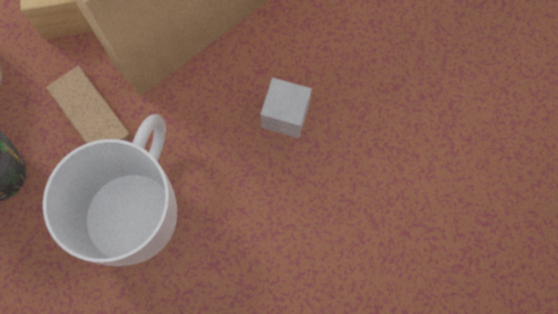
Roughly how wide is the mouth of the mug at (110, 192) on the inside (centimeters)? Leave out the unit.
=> 9.2
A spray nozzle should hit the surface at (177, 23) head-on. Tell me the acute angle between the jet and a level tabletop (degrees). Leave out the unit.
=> 0
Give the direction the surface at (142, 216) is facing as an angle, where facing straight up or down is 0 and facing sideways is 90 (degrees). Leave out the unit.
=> 0
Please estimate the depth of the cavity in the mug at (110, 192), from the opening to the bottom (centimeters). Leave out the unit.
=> 8.2
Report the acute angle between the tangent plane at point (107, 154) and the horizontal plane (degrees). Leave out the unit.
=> 88
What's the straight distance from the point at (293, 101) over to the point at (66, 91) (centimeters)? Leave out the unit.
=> 21.7
